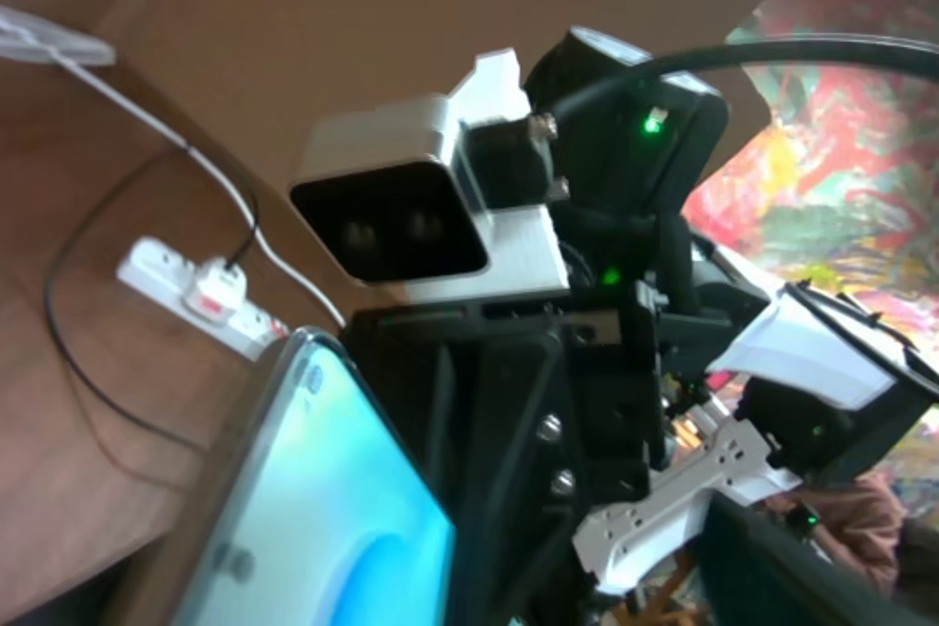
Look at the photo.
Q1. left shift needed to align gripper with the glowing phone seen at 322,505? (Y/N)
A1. Y

